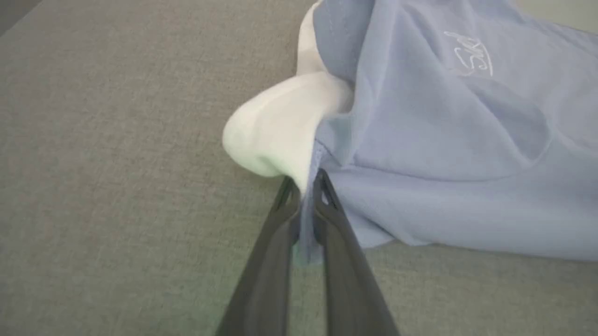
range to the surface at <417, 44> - 140 mm
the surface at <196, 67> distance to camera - 186 mm
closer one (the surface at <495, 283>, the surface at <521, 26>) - The surface at <495, 283>
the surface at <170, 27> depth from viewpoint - 204 mm
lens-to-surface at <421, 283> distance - 129 mm
